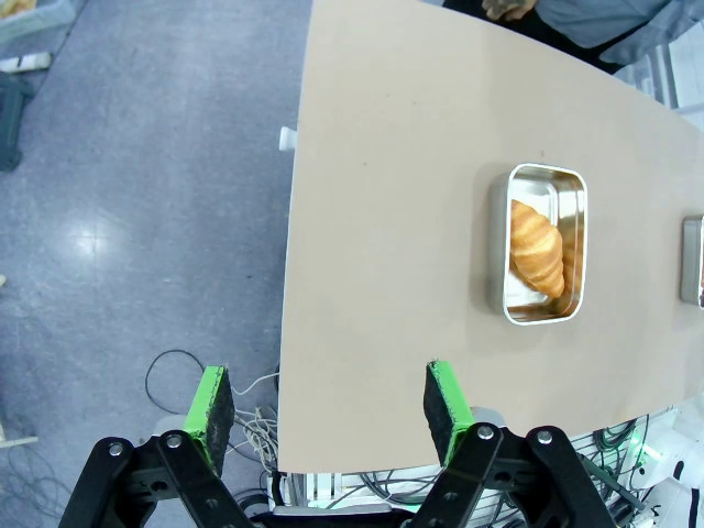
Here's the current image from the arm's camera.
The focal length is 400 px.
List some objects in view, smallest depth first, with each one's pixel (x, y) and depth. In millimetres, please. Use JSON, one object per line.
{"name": "golden brown croissant", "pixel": [536, 245], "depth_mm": 426}
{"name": "silver metal tray", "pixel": [559, 194], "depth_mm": 476}

